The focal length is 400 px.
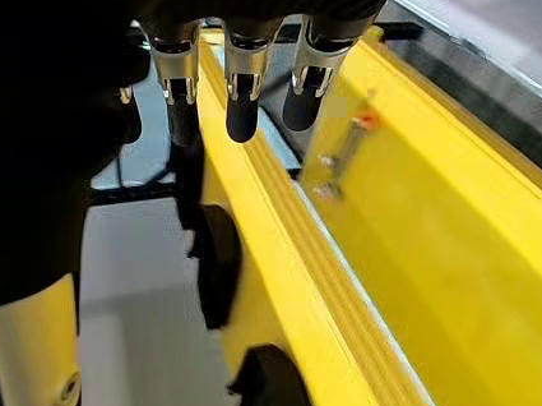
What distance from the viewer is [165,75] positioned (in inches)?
5.53

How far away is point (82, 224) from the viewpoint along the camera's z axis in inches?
2.57

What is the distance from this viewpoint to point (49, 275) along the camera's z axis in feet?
0.208

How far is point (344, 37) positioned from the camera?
109 mm

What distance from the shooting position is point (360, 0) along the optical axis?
80 millimetres

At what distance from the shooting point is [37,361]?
0.232ft

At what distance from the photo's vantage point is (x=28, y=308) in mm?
64

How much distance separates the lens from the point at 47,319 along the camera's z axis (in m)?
0.068
